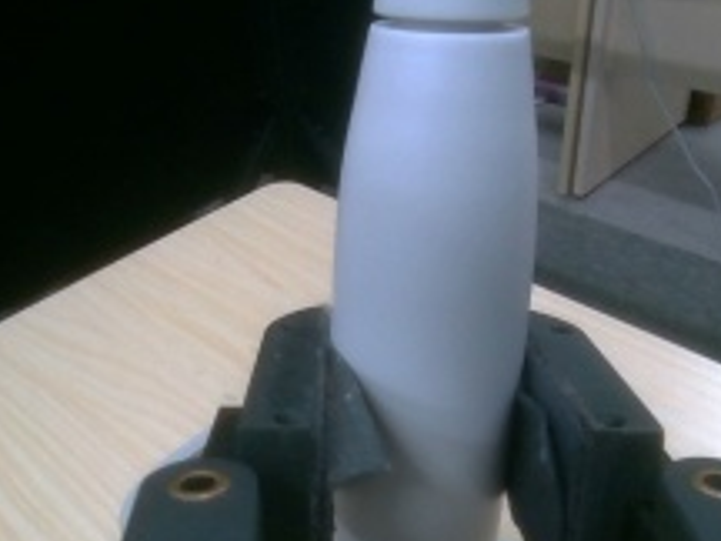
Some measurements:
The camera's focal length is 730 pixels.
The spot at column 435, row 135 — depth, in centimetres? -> Roughly 7.9 centimetres
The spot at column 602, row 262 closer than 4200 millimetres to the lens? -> Yep
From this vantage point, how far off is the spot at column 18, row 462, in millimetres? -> Roughly 399 millimetres
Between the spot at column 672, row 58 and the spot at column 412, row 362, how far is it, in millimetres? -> Roughly 1721 millimetres
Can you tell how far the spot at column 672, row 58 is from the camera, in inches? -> Roughly 63.1 inches
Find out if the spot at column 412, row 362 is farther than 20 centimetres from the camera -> Nope
